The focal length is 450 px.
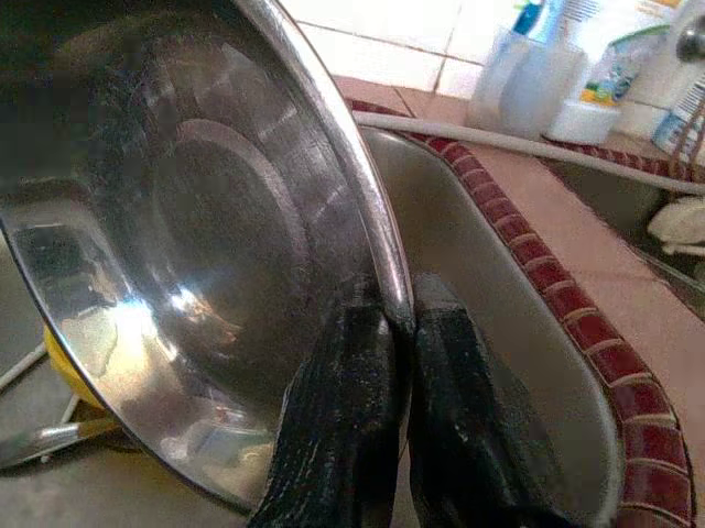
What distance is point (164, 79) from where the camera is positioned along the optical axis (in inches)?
5.06

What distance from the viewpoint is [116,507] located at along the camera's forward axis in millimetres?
232

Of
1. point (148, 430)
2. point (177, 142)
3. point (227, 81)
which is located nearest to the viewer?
point (227, 81)

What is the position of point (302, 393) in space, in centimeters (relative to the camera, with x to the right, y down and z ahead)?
(-0.7, 1.9, 6.4)

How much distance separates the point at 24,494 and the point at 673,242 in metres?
0.579

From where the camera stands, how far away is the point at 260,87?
0.353 feet

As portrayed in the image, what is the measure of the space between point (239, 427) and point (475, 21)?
1.298 feet

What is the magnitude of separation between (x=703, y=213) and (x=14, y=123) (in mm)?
558

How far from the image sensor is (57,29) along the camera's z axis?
0.414 ft

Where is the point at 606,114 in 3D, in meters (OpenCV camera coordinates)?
(0.225, -0.128, 0.394)

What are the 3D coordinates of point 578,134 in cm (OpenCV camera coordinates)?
(20.3, -11.2, 39.8)

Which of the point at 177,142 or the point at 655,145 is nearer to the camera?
the point at 177,142

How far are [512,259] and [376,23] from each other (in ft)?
0.848

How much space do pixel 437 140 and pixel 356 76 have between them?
12.0cm

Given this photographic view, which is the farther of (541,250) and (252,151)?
(541,250)

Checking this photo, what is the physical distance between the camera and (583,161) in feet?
1.194

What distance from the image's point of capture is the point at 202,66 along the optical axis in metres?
0.117

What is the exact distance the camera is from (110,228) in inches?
6.84

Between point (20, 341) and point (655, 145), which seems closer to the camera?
point (20, 341)

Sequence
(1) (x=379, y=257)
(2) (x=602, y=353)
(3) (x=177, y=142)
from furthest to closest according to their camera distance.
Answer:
(2) (x=602, y=353)
(3) (x=177, y=142)
(1) (x=379, y=257)

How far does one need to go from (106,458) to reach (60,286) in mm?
130

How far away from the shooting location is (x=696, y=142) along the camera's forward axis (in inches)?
17.45

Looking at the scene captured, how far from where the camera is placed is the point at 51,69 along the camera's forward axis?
0.455 ft
